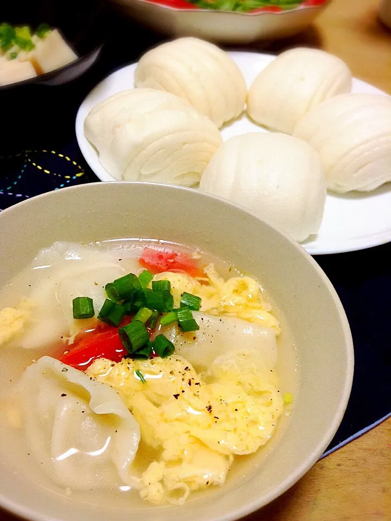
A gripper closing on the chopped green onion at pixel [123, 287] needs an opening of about 8 millimeters.
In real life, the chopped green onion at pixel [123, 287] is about 13 millimeters long.
